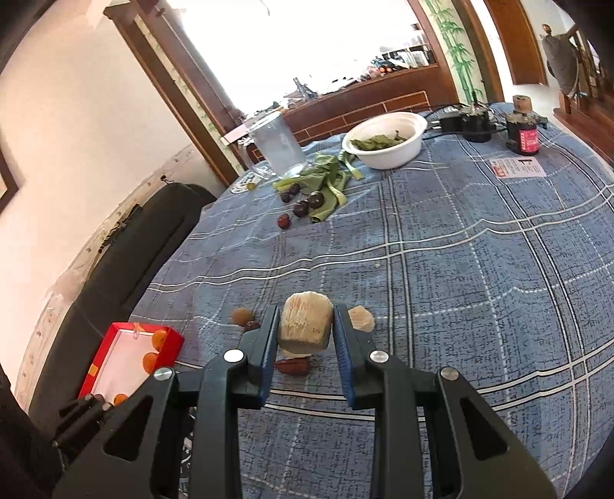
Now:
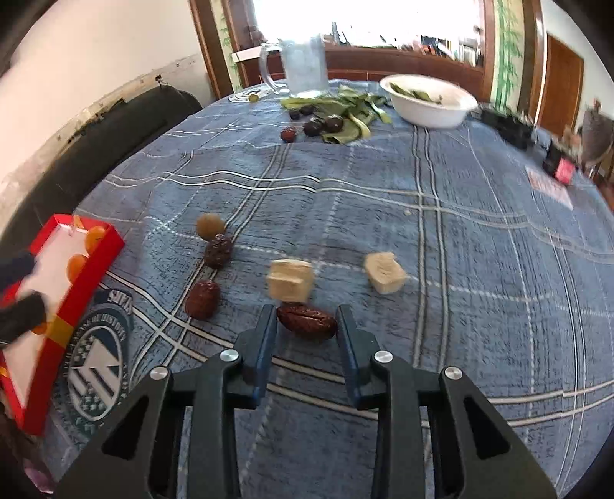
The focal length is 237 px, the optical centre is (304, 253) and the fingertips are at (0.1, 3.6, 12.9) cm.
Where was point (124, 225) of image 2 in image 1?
[179, 324]
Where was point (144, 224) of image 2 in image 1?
[195, 322]
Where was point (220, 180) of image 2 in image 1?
[242, 277]
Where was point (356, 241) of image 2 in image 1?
[340, 302]
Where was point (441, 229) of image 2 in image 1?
[405, 269]
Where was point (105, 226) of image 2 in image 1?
[165, 329]
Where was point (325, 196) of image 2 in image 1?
[316, 272]
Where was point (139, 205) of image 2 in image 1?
[185, 307]
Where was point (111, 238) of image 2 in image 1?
[172, 336]
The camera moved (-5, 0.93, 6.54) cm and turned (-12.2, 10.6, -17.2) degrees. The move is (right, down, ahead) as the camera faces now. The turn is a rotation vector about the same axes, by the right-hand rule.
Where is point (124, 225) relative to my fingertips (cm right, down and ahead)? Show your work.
In image 1: (179, 324)
Lens distortion: too large to triangulate
Estimated depth ≈ 22.5 cm
Right of the camera ≈ -21.9 cm
Down from the camera ≈ -3.5 cm
Offset = (right, down, depth) - fingertips = (-21.9, -3.5, 22.5) - (0.1, 3.6, 12.9) = (-22.0, -7.1, 9.6) cm
Between the fingers? no
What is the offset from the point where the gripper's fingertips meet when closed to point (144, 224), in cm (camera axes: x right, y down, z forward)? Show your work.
In image 1: (195, 322)
Lens distortion: too large to triangulate
Estimated depth ≈ 19.5 cm
Right of the camera ≈ -15.9 cm
Down from the camera ≈ -2.9 cm
Offset = (right, down, depth) - fingertips = (-15.9, -2.9, 19.5) - (0.1, 3.6, 12.9) = (-16.0, -6.5, 6.6) cm
Between the fingers? no
